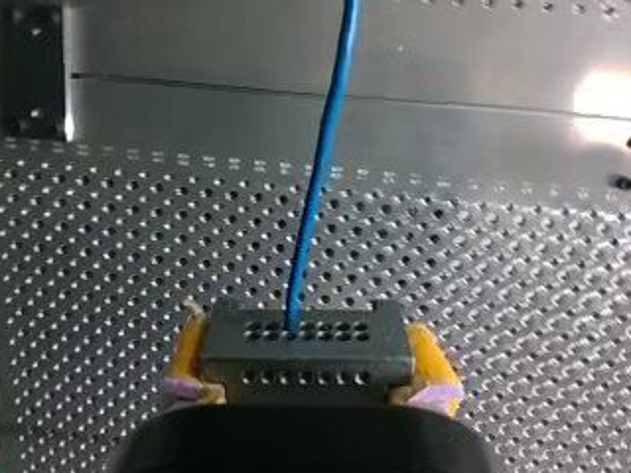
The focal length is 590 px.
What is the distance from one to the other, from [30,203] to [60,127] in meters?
0.07

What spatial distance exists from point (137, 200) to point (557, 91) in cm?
32.2

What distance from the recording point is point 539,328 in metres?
0.47

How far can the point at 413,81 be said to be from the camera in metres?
0.43

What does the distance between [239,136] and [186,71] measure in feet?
0.20

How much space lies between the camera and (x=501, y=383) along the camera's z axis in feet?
1.60

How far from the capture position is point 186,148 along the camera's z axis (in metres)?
0.46

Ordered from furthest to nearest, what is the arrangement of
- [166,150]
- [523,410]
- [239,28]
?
[523,410] > [166,150] > [239,28]

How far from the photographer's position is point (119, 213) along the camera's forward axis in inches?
18.69

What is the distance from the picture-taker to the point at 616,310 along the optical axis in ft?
1.52

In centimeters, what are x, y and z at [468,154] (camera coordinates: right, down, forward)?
(11.2, -6.0, 43.9)

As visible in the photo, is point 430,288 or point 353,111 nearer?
point 353,111

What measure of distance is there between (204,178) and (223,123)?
0.150 ft

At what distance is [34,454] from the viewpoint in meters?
0.55

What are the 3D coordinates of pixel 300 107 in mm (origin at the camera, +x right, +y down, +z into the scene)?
(-11, -95, 440)

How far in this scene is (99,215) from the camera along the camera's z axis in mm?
479

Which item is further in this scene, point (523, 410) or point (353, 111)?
point (523, 410)

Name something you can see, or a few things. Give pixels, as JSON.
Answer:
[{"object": "dark connector", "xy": [304, 341]}]
